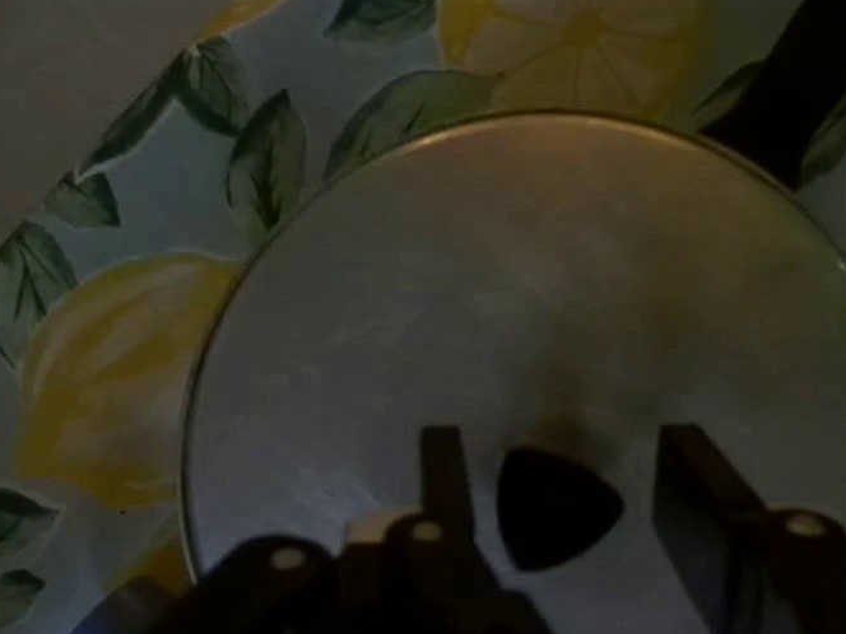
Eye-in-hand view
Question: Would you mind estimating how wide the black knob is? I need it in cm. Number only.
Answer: 2.3

